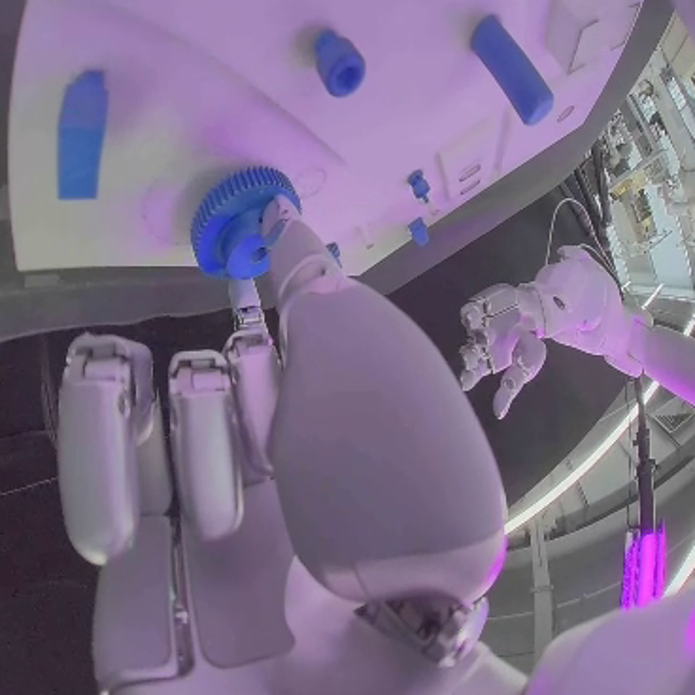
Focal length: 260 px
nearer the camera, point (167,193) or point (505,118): point (167,193)
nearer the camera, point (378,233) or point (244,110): point (244,110)
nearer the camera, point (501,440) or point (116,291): point (116,291)
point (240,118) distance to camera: 8 cm
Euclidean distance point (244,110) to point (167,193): 5 cm
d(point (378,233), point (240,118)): 21 cm
